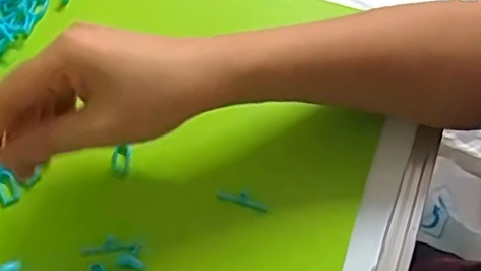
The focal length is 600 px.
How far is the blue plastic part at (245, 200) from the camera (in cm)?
38.1
